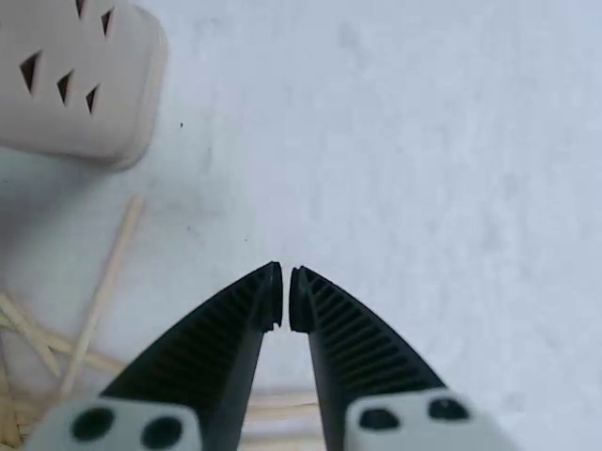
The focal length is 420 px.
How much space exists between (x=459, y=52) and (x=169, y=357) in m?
0.167

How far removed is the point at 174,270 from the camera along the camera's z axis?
0.635 ft

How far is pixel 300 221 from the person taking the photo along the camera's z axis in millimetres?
190

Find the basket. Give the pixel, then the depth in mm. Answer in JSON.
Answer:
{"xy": [74, 85], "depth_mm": 134}

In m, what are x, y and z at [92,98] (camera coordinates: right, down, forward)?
(-0.075, -0.044, 0.146)

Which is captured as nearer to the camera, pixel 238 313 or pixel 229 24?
pixel 238 313

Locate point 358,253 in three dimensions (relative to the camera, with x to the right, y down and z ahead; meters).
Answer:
(0.021, 0.012, 0.190)

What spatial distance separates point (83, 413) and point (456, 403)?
0.068 meters

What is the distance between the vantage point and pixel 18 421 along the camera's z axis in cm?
19.9

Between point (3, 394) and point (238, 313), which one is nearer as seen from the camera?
point (238, 313)

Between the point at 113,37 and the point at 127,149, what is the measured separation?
0.162 feet

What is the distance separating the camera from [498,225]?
18.6cm

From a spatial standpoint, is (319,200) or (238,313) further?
(319,200)

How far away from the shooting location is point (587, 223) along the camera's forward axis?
18.5 centimetres

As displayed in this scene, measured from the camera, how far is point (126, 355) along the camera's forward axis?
19.6cm

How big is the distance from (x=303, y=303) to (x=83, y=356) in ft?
0.436

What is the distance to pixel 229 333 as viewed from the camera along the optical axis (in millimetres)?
103

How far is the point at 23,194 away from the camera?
19.5 centimetres
